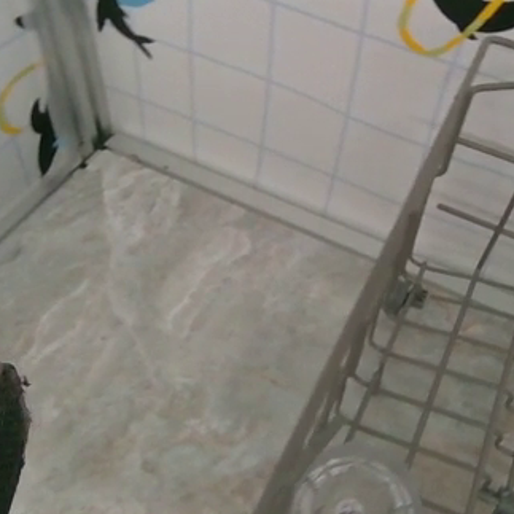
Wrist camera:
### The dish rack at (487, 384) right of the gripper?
Yes

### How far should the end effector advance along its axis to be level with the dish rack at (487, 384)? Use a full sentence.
The forward distance from the fingertips along the gripper's axis to the dish rack at (487, 384) is 10.2 in.

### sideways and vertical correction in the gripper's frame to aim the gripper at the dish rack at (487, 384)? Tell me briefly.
Go 4.7 in to the right and 10.3 in down.

